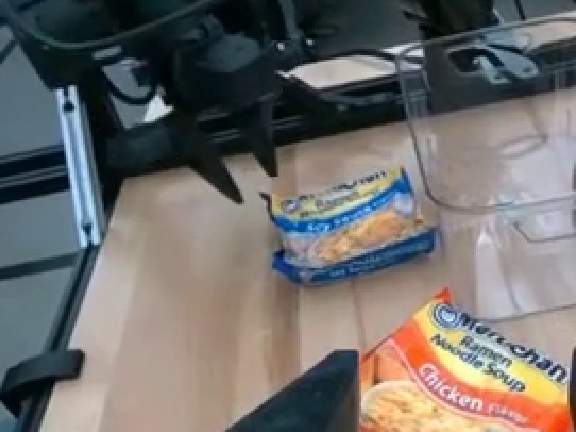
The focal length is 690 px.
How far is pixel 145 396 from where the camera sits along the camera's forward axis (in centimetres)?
48.9

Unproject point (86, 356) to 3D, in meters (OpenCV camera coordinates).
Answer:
(-0.149, 0.106, 0.541)

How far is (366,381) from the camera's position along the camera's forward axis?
1.323 ft

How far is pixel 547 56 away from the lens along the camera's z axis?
622mm

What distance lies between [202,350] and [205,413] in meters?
0.061

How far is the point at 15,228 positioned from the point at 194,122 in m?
2.182

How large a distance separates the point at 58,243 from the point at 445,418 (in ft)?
7.215

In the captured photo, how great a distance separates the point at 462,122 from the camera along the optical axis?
0.666 meters

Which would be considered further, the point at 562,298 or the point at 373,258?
the point at 373,258

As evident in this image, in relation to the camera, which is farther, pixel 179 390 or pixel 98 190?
pixel 98 190

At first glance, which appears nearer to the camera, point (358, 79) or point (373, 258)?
point (373, 258)

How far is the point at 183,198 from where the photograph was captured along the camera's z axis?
27.05 inches

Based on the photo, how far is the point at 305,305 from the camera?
0.521m

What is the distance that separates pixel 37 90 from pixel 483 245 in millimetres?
3397

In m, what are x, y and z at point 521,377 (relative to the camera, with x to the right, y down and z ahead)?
(0.133, 0.092, 0.374)

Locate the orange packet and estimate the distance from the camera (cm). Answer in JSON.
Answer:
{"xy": [468, 411], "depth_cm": 36.8}

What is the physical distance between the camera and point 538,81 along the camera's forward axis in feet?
2.094

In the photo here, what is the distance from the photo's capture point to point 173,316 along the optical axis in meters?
0.551
